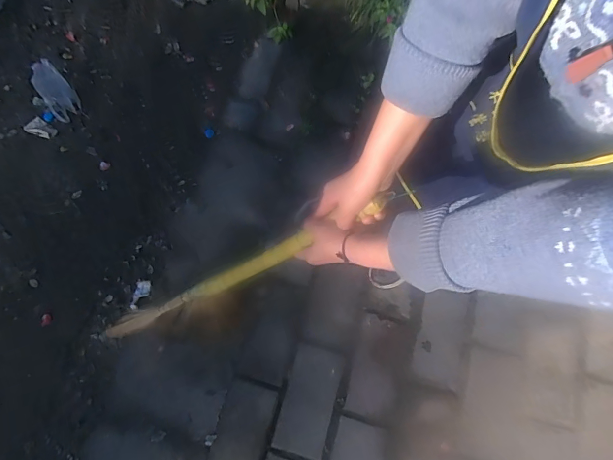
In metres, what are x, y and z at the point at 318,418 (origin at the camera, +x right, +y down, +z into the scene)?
(0.032, 0.525, 1.075)

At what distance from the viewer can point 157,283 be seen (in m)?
1.172

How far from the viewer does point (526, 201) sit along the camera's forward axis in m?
0.360

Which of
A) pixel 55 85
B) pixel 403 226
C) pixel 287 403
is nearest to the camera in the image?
pixel 403 226

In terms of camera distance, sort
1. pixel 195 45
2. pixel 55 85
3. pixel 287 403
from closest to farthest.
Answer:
pixel 287 403 → pixel 55 85 → pixel 195 45

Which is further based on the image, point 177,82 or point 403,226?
point 177,82

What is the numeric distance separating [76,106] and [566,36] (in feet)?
4.860

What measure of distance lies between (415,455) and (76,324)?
1.060m

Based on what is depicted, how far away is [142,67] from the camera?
1.418 m

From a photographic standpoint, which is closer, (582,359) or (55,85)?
(582,359)

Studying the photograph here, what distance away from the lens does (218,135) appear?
4.462ft

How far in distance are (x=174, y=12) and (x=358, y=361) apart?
58.62 inches

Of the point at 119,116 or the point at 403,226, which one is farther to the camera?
the point at 119,116

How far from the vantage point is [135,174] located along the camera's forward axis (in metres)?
1.290

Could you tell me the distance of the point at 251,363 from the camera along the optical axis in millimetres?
1120

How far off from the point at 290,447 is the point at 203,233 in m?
0.675

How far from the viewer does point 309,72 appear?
1445 millimetres

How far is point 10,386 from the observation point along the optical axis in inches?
42.00

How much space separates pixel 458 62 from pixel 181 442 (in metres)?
1.122

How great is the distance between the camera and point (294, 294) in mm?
1159

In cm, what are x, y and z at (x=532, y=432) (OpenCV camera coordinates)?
(62.0, 55.9, 110.9)

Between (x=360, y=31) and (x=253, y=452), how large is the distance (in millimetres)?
1415

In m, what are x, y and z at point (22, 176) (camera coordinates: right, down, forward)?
(-0.975, -0.185, 1.259)
